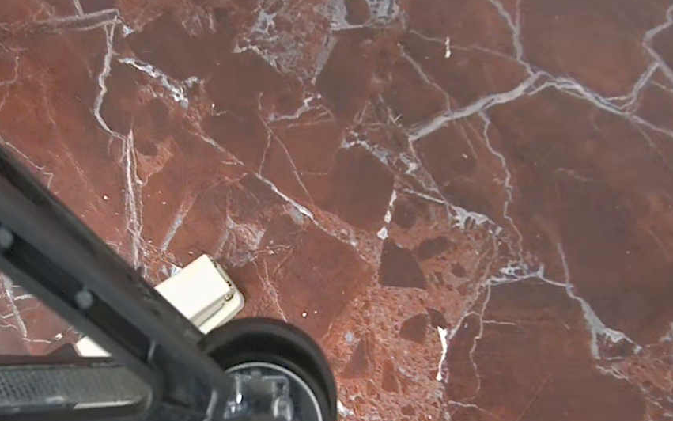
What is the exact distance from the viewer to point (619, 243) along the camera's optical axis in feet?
1.051

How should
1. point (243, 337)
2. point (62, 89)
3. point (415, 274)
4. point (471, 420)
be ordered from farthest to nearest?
1. point (62, 89)
2. point (415, 274)
3. point (471, 420)
4. point (243, 337)

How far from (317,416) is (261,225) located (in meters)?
0.210

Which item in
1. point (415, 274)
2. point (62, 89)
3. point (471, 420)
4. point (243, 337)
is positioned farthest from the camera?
point (62, 89)

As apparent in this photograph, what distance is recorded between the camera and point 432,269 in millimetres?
311

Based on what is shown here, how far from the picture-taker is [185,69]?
346 millimetres

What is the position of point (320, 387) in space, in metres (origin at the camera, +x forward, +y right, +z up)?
(0.116, -0.004, -0.037)

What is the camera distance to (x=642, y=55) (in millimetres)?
356

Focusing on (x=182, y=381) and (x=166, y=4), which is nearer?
(x=182, y=381)

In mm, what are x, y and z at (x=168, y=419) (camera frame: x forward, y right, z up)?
(90, -31, -35)

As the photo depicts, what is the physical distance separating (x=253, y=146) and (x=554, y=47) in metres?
0.181

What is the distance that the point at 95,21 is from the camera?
355 millimetres

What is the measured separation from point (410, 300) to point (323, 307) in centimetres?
4.8

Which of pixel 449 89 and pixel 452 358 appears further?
pixel 449 89

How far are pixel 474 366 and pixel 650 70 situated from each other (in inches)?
7.34

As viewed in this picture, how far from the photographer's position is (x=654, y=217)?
0.325 metres

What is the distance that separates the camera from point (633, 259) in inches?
12.50

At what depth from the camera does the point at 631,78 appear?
1.151 ft

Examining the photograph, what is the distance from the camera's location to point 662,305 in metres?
0.310

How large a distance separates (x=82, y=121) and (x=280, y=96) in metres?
0.126

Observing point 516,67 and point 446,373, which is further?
point 516,67

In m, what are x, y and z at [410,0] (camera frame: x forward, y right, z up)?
(0.364, 0.040, 0.115)

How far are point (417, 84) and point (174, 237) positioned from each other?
167 mm
